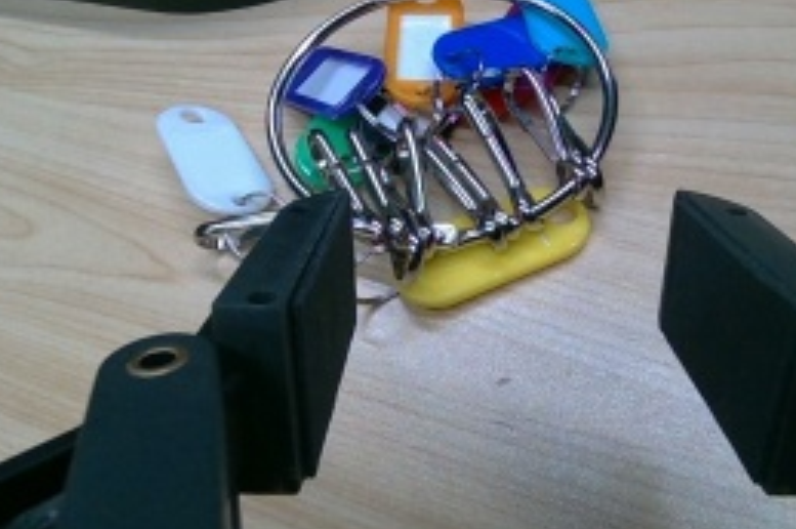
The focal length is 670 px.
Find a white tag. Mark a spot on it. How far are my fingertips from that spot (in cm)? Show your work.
Where the fingertips would meet: pixel (509, 257), depth ≈ 11.2 cm
White tag: pixel (213, 158), depth ≈ 17.5 cm
Forward = object depth − fingertip depth = 17.5 − 11.2 = 6.3 cm
Right of the fingertips ≈ -7.2 cm
Down from the fingertips ≈ -2.2 cm
Straight-line distance = √(forward² + right² + down²) = √(6.3² + (-7.2)² + (-2.2)²) = 9.8 cm
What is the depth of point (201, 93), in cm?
20.7
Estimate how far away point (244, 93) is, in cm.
20.4
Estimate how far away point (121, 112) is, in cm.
20.6
